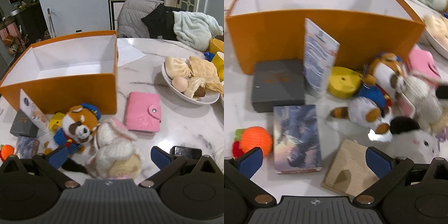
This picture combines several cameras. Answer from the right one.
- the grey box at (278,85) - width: 0.073 meters
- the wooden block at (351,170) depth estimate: 0.201 meters
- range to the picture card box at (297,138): 0.202 meters
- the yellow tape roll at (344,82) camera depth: 0.252 meters
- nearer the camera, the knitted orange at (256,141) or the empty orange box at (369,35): the knitted orange
